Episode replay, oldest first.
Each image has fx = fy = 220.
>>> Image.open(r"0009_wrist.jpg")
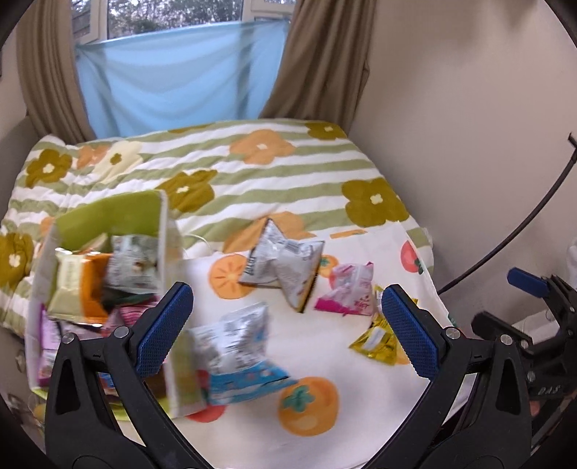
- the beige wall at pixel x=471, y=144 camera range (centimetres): 57.6
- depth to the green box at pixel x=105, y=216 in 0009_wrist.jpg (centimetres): 32.2
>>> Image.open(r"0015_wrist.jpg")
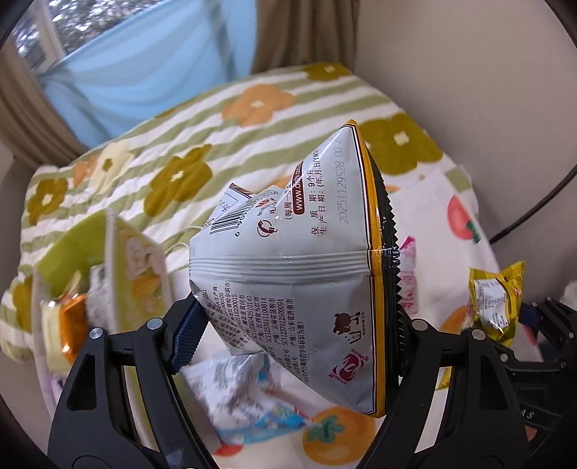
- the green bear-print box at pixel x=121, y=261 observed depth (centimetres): 21.4
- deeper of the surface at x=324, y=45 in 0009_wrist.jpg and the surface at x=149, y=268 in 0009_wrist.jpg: surface at x=324, y=45 in 0009_wrist.jpg
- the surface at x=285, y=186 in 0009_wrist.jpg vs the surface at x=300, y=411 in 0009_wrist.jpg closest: surface at x=300, y=411 in 0009_wrist.jpg
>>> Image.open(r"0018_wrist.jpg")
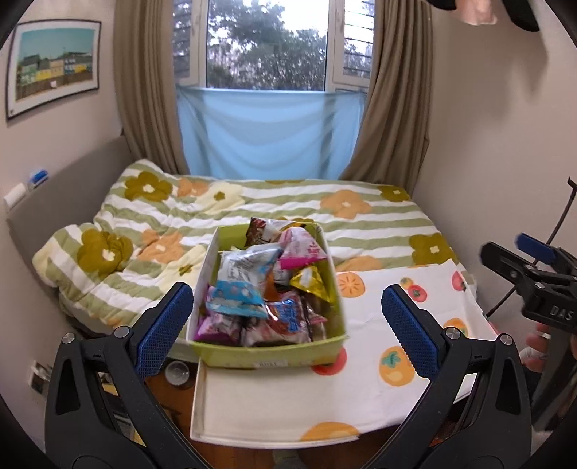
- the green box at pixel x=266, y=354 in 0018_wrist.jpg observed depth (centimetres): 33.7
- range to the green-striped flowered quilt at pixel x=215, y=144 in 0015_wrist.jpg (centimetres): 76.6
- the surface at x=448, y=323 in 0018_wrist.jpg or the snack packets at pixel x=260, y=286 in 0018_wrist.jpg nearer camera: snack packets at pixel x=260, y=286 in 0018_wrist.jpg
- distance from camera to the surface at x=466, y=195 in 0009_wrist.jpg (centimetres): 65.3
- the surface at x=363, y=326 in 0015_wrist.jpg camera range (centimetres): 7.0
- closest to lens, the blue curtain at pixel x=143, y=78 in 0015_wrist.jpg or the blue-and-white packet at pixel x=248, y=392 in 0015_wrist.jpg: blue-and-white packet
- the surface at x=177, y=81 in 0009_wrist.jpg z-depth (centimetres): 101.1
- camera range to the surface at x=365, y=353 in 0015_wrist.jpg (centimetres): 7.1
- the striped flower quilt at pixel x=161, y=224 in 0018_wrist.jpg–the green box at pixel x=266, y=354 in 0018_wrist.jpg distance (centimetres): 105.2
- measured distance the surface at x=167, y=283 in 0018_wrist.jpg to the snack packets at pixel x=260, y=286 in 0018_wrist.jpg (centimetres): 65.4
